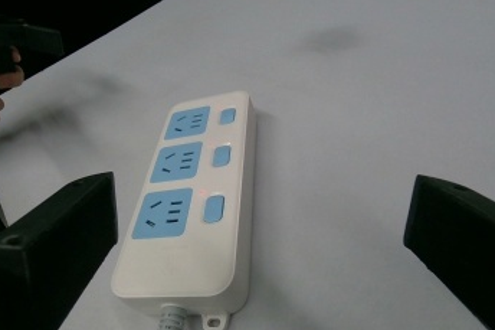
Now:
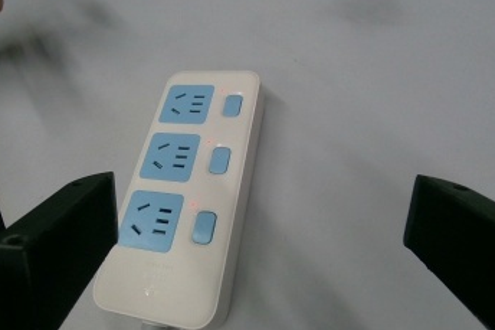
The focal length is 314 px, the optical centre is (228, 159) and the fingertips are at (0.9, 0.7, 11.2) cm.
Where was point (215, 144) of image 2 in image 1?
[216, 145]
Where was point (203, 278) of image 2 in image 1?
[218, 249]
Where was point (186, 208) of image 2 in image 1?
[195, 197]
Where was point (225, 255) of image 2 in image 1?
[236, 227]
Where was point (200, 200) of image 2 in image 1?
[207, 188]
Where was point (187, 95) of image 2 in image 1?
[187, 117]
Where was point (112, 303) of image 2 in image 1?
[130, 289]
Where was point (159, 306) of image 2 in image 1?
[176, 281]
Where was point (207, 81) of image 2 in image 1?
[204, 104]
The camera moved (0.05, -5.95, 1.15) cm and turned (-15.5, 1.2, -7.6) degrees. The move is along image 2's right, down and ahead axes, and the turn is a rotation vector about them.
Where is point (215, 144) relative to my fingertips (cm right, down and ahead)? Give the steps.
Match in image 1: (216, 145)
Lens distortion: small
Without the rotation = (216, 145) rotated by (15.5, -1.2, 7.6) degrees = (217, 55)
Shift in y = 55 - 144 = -89 px
Pixels from centre = 55 - 159 = -104 px
Depth = (focal length × move down - pixels from centre × move ahead) / shift = (314 × (-5.95) - (-104) × 1.15) / (-89) = (-1868.3 - (-119.6)) / (-89) = -1748.7 / (-89) = 19.6 cm
Right of the camera = (x - centre x) × depth / focal length = (215 - 228) × 19.6 / 314 = -0.8 cm
Down from the camera = (y - centre y) × depth / focal length = (144 - 159) × 19.6 / 314 = -0.9 cm
From the fingertips = (right, down, depth) - fingertips = (-0.8, -0.9, 19.6) - (0.9, 0.7, 11.2) = (-1.7, -1.6, 8.4) cm
Would closing now pinch that exact spot? no
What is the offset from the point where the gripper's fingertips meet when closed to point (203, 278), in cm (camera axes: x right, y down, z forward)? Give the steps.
Match in image 1: (218, 249)
Lens distortion: small
Without the rotation = (218, 249) rotated by (15.5, -1.2, 7.6) degrees = (206, 160)
Shift in y = 160 - 278 = -118 px
Pixels from centre = 160 - 159 = 1 px
Depth = (focal length × move down - pixels from centre × move ahead) / shift = (314 × (-5.95) - 1 × 1.15) / (-118) = (-1868.3 - 1.15) / (-118) = -1869.45 / (-118) = 15.8 cm
Right of the camera = (x - centre x) × depth / focal length = (203 - 228) × 15.8 / 314 = -1.3 cm
Down from the camera = (y - centre y) × depth / focal length = (278 - 159) × 15.8 / 314 = 6.0 cm
From the fingertips = (right, down, depth) - fingertips = (-1.3, 6.0, 15.8) - (0.9, 0.7, 11.2) = (-2.2, 5.3, 4.6) cm
Would closing now pinch that exact spot? no
